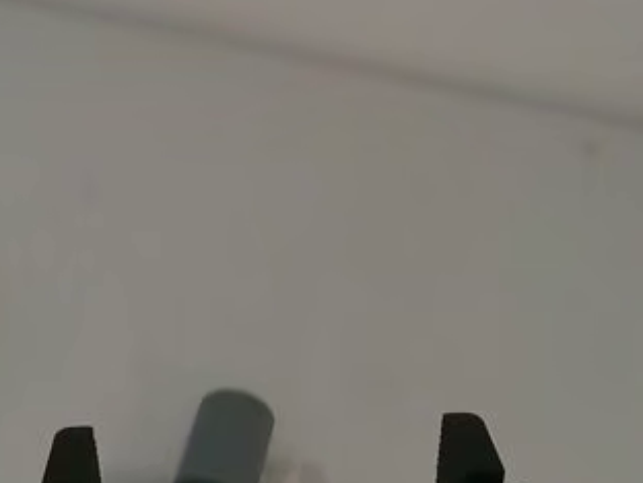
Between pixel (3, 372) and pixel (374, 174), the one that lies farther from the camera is pixel (374, 174).
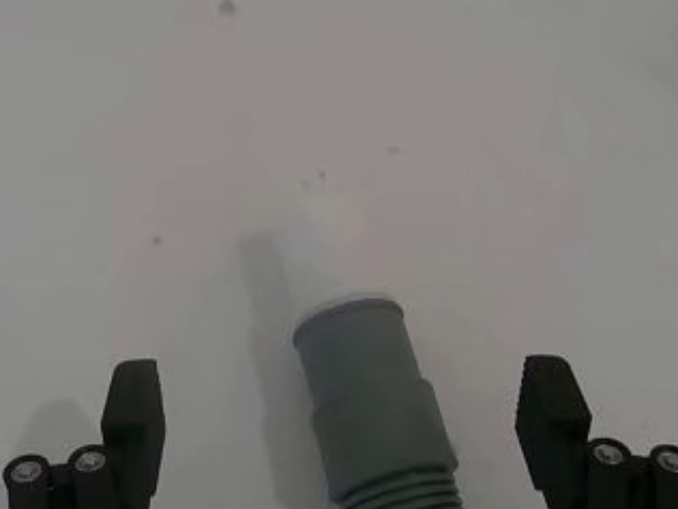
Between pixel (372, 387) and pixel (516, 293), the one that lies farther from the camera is pixel (516, 293).
